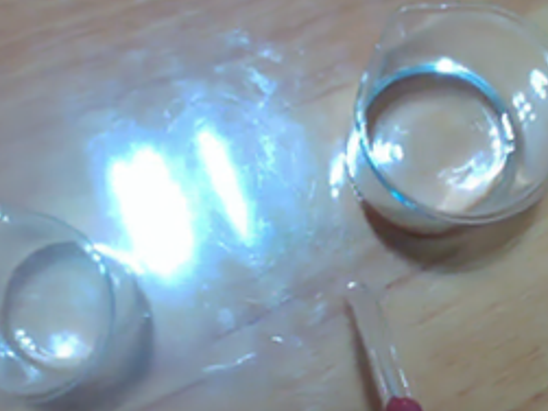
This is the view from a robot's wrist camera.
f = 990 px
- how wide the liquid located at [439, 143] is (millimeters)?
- 69 millimeters.
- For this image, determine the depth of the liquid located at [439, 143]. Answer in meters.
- 0.451 meters.
